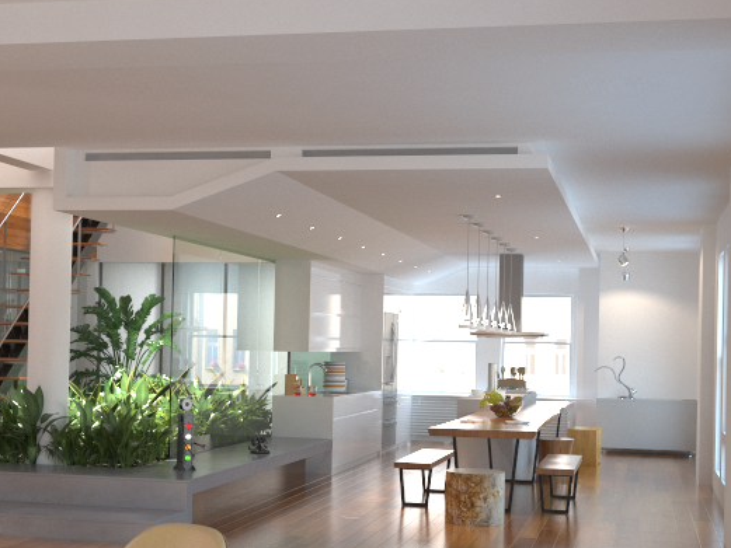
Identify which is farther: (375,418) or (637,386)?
(637,386)

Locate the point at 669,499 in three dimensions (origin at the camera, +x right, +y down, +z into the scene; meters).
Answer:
(2.82, 2.09, 11.47)

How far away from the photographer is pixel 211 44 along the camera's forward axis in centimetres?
528

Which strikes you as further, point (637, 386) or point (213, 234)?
point (637, 386)

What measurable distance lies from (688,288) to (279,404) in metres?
6.48

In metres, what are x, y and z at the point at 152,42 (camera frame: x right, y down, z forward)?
(-0.90, -0.97, 5.27)

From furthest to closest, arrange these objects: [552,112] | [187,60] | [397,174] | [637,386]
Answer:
[637,386]
[397,174]
[552,112]
[187,60]

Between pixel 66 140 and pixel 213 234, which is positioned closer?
pixel 66 140

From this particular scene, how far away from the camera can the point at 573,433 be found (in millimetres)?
14645

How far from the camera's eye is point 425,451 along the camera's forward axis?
37.9 feet

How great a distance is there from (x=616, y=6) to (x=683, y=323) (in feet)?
41.3

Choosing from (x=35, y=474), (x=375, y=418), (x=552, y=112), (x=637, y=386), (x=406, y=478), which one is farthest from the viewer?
(x=637, y=386)

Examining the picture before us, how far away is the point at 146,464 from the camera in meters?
9.87

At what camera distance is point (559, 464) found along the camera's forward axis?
10584 mm

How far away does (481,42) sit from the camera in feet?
16.9

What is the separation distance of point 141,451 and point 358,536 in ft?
7.23

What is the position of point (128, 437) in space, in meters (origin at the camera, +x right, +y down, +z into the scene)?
(-1.88, 1.30, 9.78)

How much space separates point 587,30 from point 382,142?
11.0 feet

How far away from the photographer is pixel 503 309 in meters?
13.7

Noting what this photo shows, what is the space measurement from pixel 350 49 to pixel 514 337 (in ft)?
32.7

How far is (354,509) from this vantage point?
1028 centimetres

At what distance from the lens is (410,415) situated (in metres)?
17.5

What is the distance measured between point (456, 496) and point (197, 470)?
2.02m
